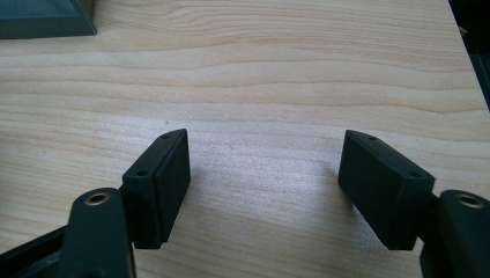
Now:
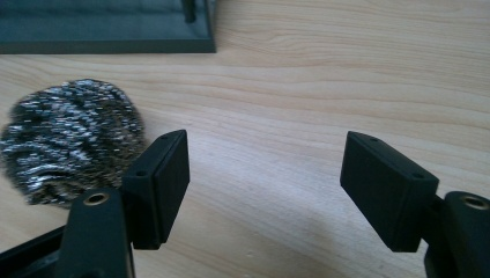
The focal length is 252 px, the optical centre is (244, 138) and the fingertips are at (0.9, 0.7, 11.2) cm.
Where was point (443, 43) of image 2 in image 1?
[366, 10]
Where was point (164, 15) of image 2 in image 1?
out of view
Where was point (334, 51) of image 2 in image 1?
[246, 25]
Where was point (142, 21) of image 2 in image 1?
out of view
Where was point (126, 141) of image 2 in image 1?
out of view
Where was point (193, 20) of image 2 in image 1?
out of view
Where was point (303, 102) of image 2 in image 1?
[207, 93]
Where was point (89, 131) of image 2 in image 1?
out of view
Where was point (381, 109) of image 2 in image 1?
[302, 93]
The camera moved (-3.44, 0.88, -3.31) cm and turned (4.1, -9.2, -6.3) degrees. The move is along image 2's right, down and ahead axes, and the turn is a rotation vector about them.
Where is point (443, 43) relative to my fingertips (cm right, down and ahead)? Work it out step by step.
Same point in image 1: (366, 10)
Lens distortion: small
Without the rotation = (366, 10) rotated by (-4.1, 9.2, 6.3) degrees = (429, 38)
Disparity in x = 429 - 443 = -14 px
Pixels from centre = 429 - 244 = 185 px
Depth = (focal length * move right - pixels from centre * move ahead) / disparity = (252 * (-3.44) - 185 * (-3.31)) / (-14) = (-866.88 - (-612.35)) / (-14) = -254.53 / (-14) = 18.2 cm
Right of the camera = (x - centre x) * depth / focal length = (443 - 244) * 18.2 / 252 = 14.4 cm
Down from the camera = (y - centre y) * depth / focal length = (43 - 138) * 18.2 / 252 = -6.9 cm
Offset = (right, down, depth) - fingertips = (14.4, -6.9, 18.2) - (0.9, 0.7, 11.2) = (13.5, -7.6, 7.0) cm
If I closed now, would that point be between the fingertips? no
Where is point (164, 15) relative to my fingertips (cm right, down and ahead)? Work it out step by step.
Same point in image 1: out of view, so can't triangulate
Depth ≈ 19.9 cm
Right of the camera = (x - centre x) * depth / focal length = (164 - 244) * 19.9 / 252 = -6.3 cm
Down from the camera = (y - centre y) * depth / focal length = (15 - 138) * 19.9 / 252 = -9.7 cm
Offset = (right, down, depth) - fingertips = (-6.3, -9.7, 19.9) - (0.9, 0.7, 11.2) = (-7.2, -10.4, 8.7) cm
If I closed now, would that point be between the fingertips? no
